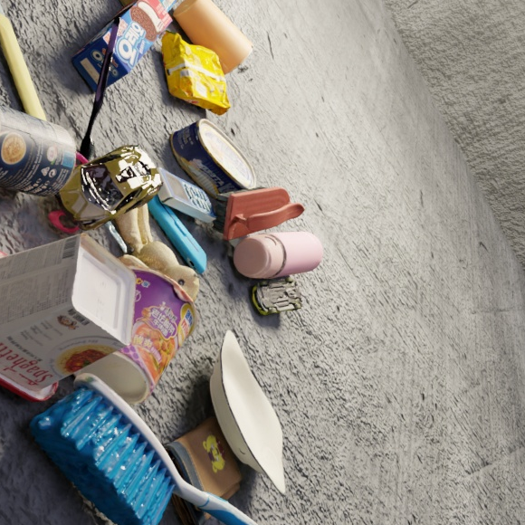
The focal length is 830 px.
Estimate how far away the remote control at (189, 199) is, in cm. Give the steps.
Opposite edges: (158, 168), (211, 223)
Real span parallel to the image plane ≈ 9.8 cm
Span in pixels = sqrt((211 - 158)^2 + (223 - 168)^2) = 76 px
Distance = focal length * real span / span in pixels = 830 * 9.8 / 76 = 107.0 cm
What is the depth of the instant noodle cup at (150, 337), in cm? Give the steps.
Opposite edges: (173, 279), (115, 392)
Real span parallel to the image plane ≈ 12.2 cm
Span in pixels = sqrt((173 - 115)^2 + (392 - 279)^2) = 127 px
Distance = focal length * real span / span in pixels = 830 * 12.2 / 127 = 79.7 cm
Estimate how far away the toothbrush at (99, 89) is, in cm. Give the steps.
Opposite edges: (116, 18), (83, 157)
Real span parallel to the image plane ≈ 16.6 cm
Span in pixels = sqrt((116 - 83)^2 + (157 - 18)^2) = 143 px
Distance = focal length * real span / span in pixels = 830 * 16.6 / 143 = 96.3 cm
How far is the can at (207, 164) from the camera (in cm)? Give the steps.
Opposite edges: (188, 124), (247, 190)
Real span parallel to the image plane ≈ 12.4 cm
Span in pixels = sqrt((247 - 188)^2 + (190 - 124)^2) = 89 px
Distance = focal length * real span / span in pixels = 830 * 12.4 / 89 = 115.6 cm
